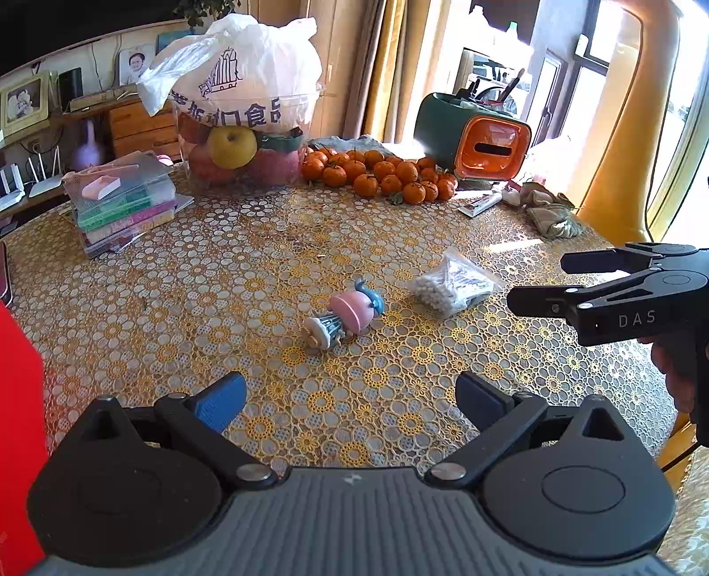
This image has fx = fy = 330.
Which is nearer in depth, the point at [267, 338] or the point at [353, 88]?
(1) the point at [353, 88]
(2) the point at [267, 338]
Answer: 2
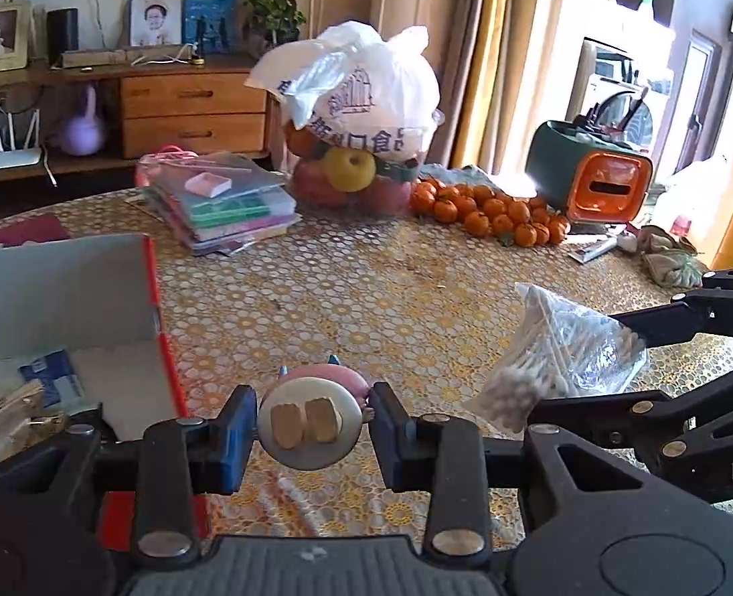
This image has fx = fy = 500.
Which is nearer in depth, the point at [166, 228] or the point at [456, 157]?
(1) the point at [456, 157]
(2) the point at [166, 228]
Answer: 2
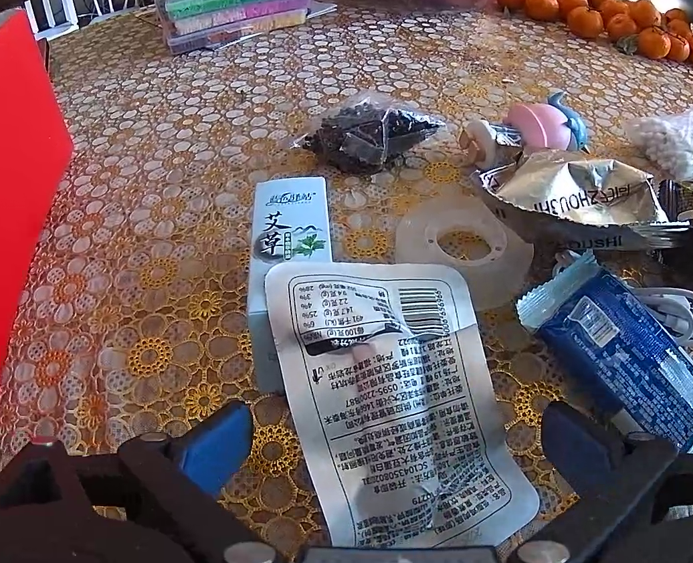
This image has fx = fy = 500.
Which is nearer in depth, the point at [419, 414] or the point at [170, 70]?
(1) the point at [419, 414]
(2) the point at [170, 70]
Answer: 1
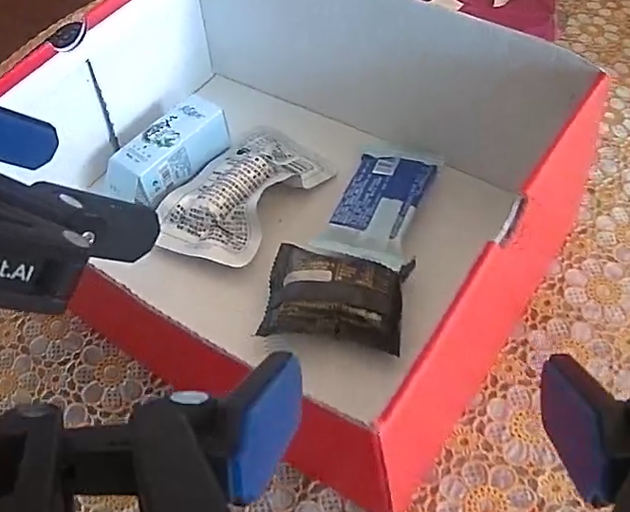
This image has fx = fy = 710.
Which is nearer in depth, the point at [54, 390] or the point at [532, 454]?
(1) the point at [54, 390]
(2) the point at [532, 454]
Answer: 2
